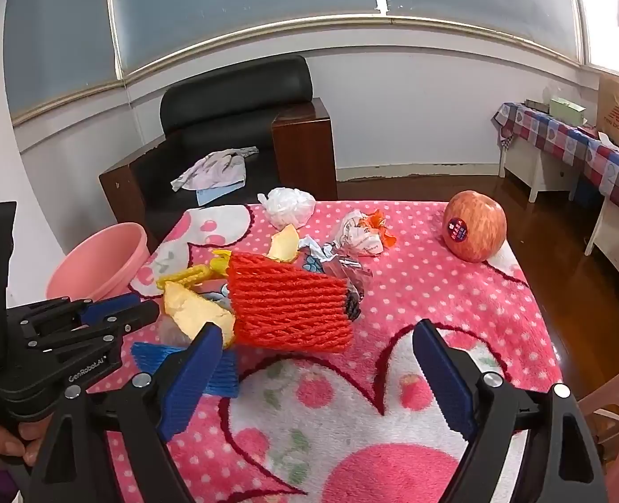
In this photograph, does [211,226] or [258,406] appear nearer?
[258,406]

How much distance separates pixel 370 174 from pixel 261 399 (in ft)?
5.272

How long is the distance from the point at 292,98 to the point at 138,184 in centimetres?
80.3

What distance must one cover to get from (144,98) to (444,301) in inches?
72.87

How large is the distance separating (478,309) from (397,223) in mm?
163

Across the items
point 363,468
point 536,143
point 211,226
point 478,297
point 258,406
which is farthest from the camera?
point 536,143

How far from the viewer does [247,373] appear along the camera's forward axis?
221mm

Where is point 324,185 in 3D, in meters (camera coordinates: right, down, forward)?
(0.048, -0.215, 0.872)

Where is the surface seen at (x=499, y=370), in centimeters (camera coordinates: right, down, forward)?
(16.1, 10.2, 17.6)

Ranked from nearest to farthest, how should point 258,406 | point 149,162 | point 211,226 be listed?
point 258,406, point 211,226, point 149,162

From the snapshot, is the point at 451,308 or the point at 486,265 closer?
the point at 451,308

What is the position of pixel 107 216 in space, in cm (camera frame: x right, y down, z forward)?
(-113.3, -19.0, 122.1)

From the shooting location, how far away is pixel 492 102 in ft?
4.081

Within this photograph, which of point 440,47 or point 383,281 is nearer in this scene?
point 383,281

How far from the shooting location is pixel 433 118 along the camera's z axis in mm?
1375

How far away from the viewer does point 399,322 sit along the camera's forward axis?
0.795 ft

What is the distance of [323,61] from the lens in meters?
1.213

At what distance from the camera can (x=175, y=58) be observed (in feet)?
3.677

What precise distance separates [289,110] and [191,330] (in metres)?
0.993

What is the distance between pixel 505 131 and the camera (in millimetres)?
1284

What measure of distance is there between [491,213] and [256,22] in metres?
1.515

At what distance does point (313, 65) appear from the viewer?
1.230 m

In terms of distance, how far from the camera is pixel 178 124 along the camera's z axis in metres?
1.206
